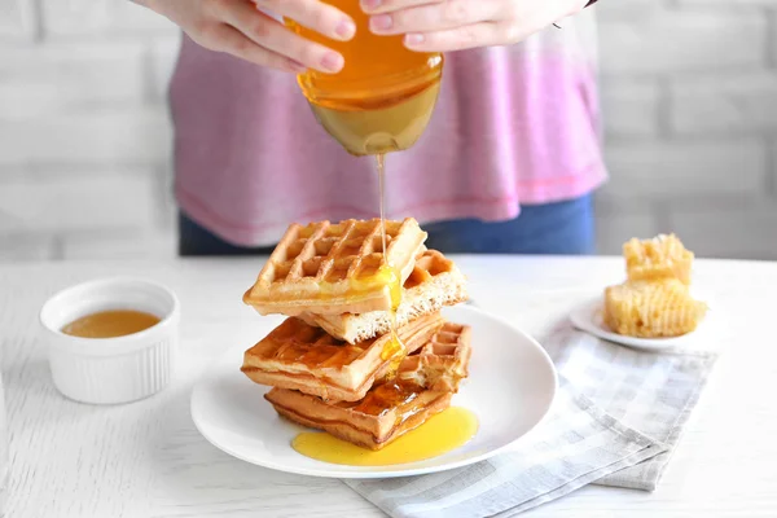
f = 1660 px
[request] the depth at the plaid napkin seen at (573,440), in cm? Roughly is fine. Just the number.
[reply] 106
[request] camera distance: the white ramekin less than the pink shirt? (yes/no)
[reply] yes
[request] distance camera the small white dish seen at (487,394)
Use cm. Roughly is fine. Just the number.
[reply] 111
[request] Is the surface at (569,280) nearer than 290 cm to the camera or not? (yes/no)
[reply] yes
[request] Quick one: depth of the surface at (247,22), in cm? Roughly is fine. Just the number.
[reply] 103
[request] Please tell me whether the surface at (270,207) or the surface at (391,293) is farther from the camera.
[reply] surface at (270,207)
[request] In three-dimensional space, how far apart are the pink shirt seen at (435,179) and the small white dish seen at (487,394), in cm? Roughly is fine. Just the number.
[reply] 27
